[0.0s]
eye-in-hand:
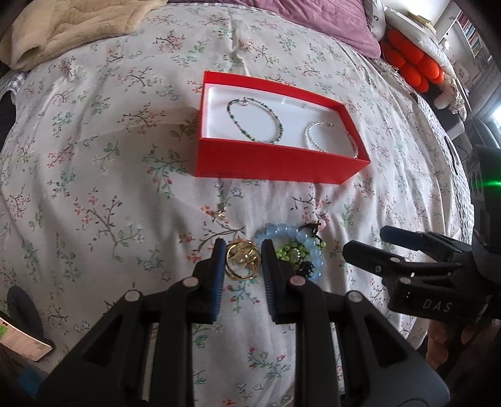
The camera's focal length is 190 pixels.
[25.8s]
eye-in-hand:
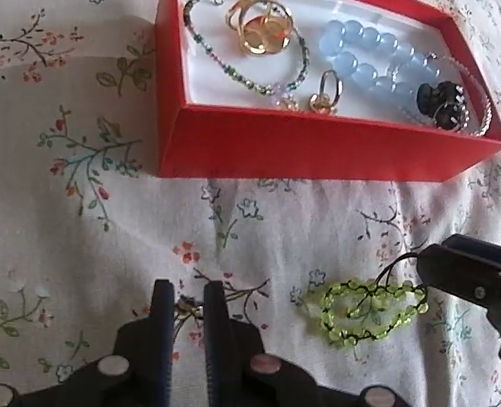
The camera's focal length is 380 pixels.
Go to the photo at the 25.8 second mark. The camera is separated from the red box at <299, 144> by 0.145 meters.
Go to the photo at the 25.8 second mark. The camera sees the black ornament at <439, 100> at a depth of 0.161 meters.
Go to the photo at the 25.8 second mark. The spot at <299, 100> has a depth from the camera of 0.152 meters.
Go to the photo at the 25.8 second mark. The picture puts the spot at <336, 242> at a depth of 0.181 meters.
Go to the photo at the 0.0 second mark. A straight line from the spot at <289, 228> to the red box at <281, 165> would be 0.062 meters long.
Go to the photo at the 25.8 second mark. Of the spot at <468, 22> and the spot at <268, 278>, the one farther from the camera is the spot at <468, 22>.
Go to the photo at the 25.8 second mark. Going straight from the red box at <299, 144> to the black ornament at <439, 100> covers 0.080 meters.
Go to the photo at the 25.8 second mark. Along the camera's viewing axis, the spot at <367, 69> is 0.163 meters out.
